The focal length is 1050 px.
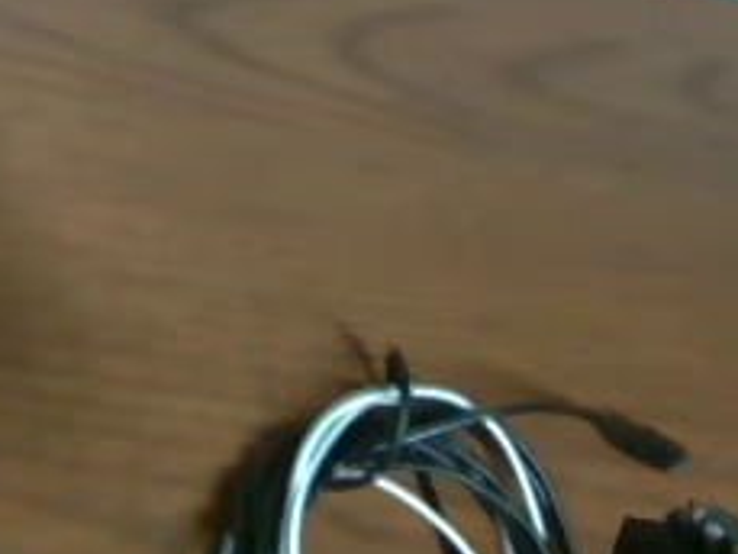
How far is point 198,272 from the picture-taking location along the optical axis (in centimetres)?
42.2

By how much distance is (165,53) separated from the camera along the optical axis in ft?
1.530

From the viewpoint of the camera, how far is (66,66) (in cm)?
43.6

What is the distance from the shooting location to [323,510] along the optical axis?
40.1 centimetres

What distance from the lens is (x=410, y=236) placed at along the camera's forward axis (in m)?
0.489

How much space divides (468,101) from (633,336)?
141 millimetres

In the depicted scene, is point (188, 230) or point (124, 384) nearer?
point (124, 384)

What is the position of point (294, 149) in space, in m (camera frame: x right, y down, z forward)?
(-0.035, -0.058, 0.478)

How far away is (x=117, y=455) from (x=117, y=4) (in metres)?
0.214

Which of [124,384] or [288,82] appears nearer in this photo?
[124,384]

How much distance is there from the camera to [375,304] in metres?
0.460

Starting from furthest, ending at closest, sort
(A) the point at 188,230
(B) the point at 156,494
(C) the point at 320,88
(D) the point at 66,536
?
1. (C) the point at 320,88
2. (A) the point at 188,230
3. (B) the point at 156,494
4. (D) the point at 66,536

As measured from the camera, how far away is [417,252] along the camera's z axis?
0.486 metres

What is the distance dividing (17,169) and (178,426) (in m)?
0.121

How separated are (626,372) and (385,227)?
0.433ft

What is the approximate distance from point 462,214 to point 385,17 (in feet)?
0.392

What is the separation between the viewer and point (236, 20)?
1.636ft

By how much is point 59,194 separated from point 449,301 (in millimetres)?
180

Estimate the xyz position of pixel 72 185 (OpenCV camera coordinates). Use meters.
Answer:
(-0.120, -0.037, 0.410)

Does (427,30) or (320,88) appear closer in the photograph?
(320,88)

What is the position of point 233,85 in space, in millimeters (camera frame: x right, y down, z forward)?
(-63, -89, 478)

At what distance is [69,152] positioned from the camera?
0.416 metres

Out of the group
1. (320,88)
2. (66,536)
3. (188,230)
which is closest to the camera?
(66,536)
